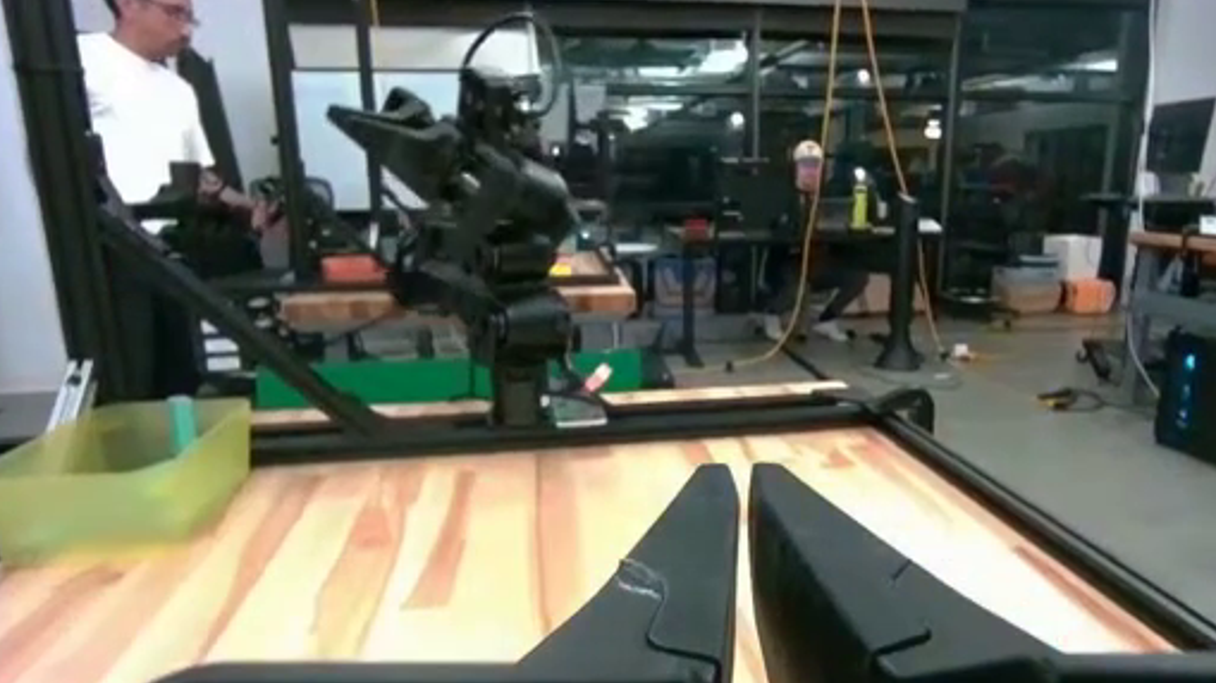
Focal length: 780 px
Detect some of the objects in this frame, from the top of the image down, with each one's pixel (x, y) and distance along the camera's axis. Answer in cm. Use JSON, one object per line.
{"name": "black monitor", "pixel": [1178, 132], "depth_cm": 380.2}
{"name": "black monitor", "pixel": [753, 194], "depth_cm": 428.5}
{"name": "white box", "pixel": [1078, 256], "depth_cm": 553.1}
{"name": "orange storage bin", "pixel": [1092, 297], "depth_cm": 559.6}
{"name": "teal cylindrical object", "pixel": [182, 409], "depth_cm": 66.1}

